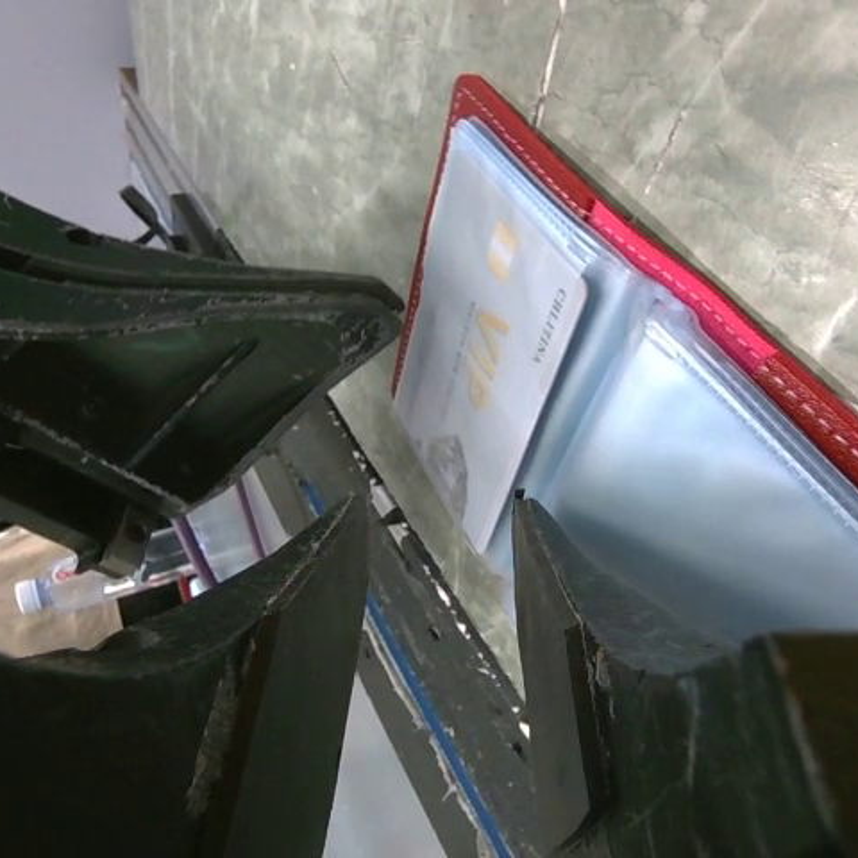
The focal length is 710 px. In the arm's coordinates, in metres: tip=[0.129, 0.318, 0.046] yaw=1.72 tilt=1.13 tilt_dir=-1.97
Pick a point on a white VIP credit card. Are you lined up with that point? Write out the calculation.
White VIP credit card: at (501, 290)
Spot straight below the gripper: (526, 489)
Error right in the picture ≈ -0.011 m
Error up in the picture ≈ 0.043 m
Picture right, in the arm's axes = (cos(yaw), sin(yaw)) = (cos(1.72), sin(1.72)) = (-0.149, 0.989)
Picture up, in the arm's axes = (-sin(yaw), cos(yaw)) = (-0.989, -0.149)
Move = error right × picture right + error up × picture up = -0.011 × (-0.149, 0.989) + 0.043 × (-0.989, -0.149) = (-0.041, -0.017) m
New position = tip + move = (0.129, 0.318) + (-0.041, -0.017) = (0.088, 0.301) m
Distance to move = √((-0.041)² + (-0.017)²) = 0.044 m
Lined up (within 0.02 m)? 0.044 ≥ 0.02, so no
